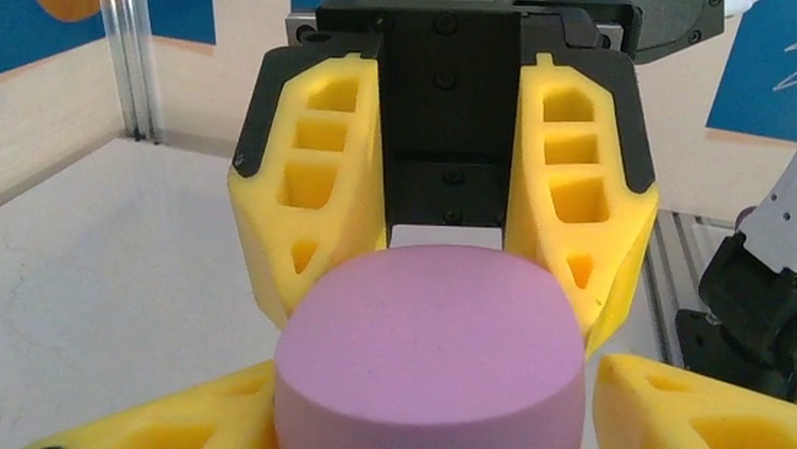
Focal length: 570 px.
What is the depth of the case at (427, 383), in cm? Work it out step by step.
Actual span ≈ 3.6 cm
Endpoints: (276, 383), (585, 383)
Apparent span = 585 − 276 = 309 px
Depth = focal length × actual span ÷ apparent span = 570 × 3.6 ÷ 309 = 6.6 cm
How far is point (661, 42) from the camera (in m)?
0.229
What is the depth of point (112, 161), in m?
0.728
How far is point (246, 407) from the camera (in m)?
0.073
